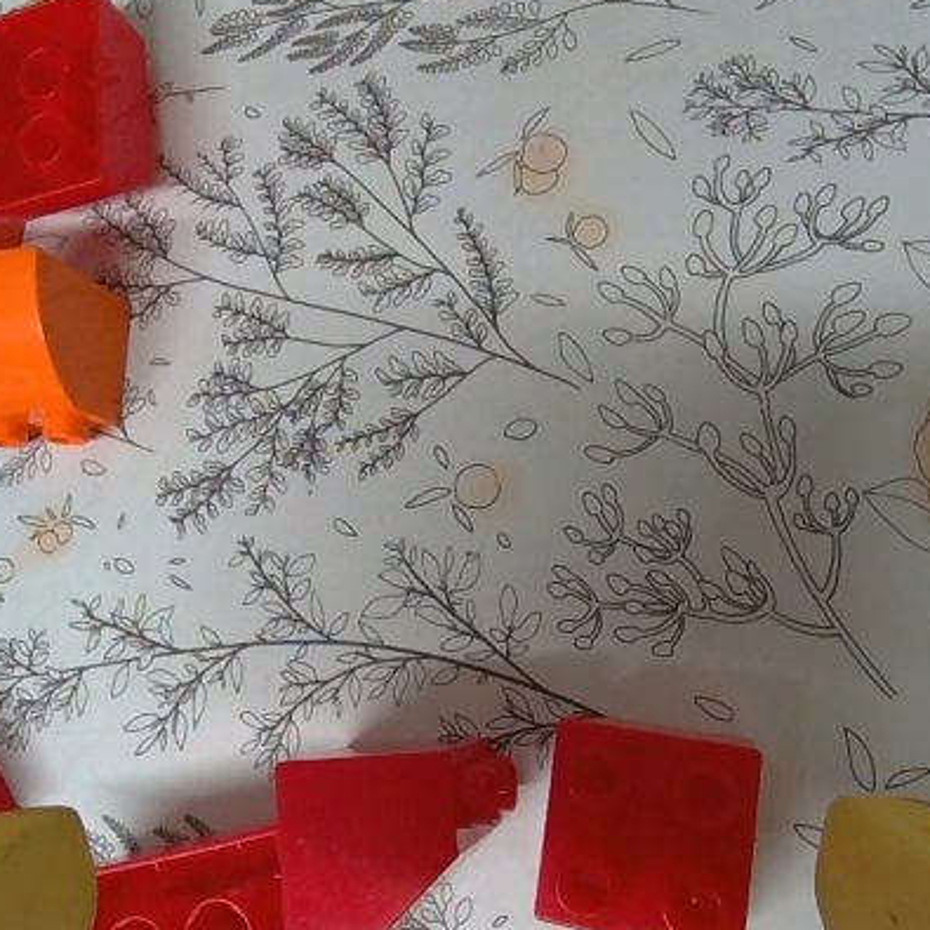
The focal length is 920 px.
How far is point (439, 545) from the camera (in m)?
0.178
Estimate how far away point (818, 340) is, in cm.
16.6
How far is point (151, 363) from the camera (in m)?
0.202
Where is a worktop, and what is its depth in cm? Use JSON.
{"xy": [818, 288], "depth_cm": 16.7}
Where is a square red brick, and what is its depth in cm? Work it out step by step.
Pixel: (651, 837)
Endpoints: (546, 825), (753, 855)
Size in pixels = sqrt((753 - 546)**2 + (855 - 825)**2) = 209 px
Physical size ~ 3.1 cm
Depth = focal length * physical size / size in pixels = 920 * 3.1 / 209 = 13.6 cm
